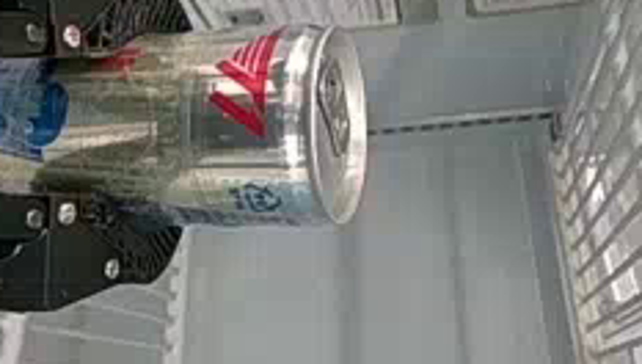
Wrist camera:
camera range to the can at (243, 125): 5.8 inches.
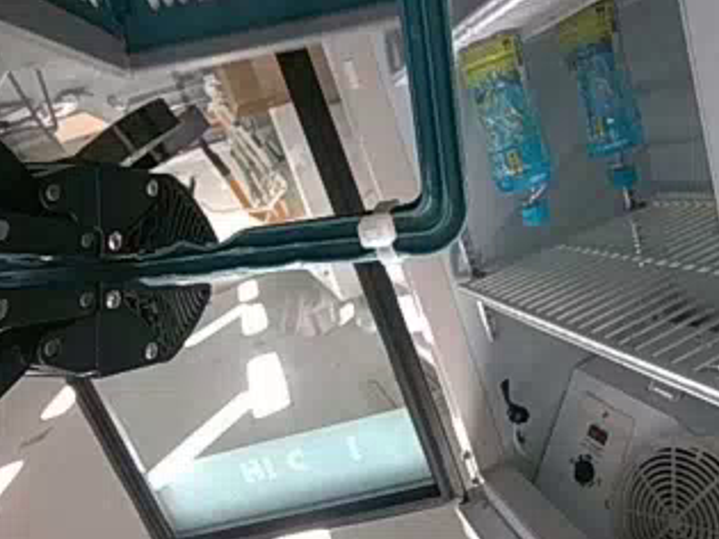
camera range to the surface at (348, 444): 33.8 inches.
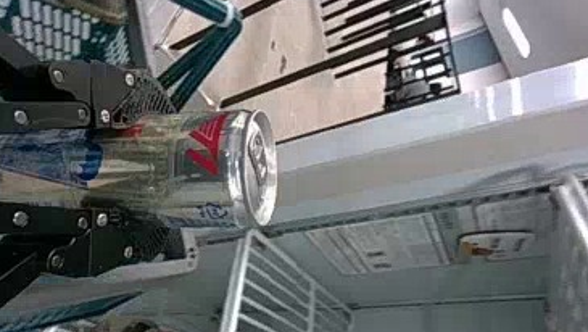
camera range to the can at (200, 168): 5.7 inches.
